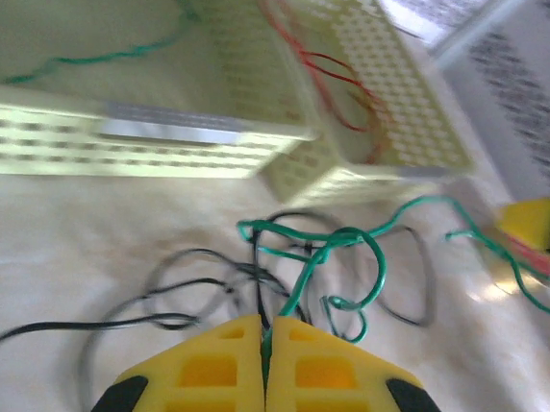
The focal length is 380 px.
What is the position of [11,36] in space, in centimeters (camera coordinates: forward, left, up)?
(25.2, 18.3, 11.8)

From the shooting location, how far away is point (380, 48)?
1.519ft

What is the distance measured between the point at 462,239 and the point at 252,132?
1.192 feet

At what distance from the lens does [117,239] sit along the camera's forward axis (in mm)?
235

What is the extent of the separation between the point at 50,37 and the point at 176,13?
0.133m

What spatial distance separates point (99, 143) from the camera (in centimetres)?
20.7

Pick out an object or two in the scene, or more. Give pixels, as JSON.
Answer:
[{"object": "green strand", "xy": [303, 279]}]

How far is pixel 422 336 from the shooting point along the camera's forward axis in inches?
13.89

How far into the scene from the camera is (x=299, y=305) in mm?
289

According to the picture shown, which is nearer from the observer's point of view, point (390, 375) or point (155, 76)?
point (390, 375)

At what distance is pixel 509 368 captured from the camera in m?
0.406

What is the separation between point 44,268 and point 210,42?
0.843 feet

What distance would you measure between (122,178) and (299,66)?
15.5cm

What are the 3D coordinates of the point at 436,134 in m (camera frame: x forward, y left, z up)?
(0.416, -0.176, 0.078)

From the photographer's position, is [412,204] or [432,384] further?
[412,204]

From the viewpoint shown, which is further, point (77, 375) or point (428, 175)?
point (428, 175)

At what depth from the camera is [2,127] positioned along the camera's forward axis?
173 mm

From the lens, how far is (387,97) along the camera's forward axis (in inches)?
17.98
